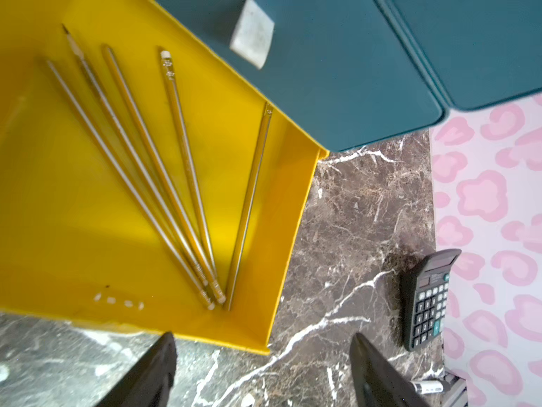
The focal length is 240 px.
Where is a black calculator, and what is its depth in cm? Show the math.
Pixel: (424, 287)
Opposite edges: (410, 351), (433, 253)
Size in the image = sqrt((433 - 410)**2 + (351 - 253)**2) = 101 px
Physical size ~ 14.3 cm
Depth = focal length * physical size / size in the image = 240 * 14.3 / 101 = 34.0 cm
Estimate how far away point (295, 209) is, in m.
0.183
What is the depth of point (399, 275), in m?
0.366
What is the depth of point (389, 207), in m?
0.358
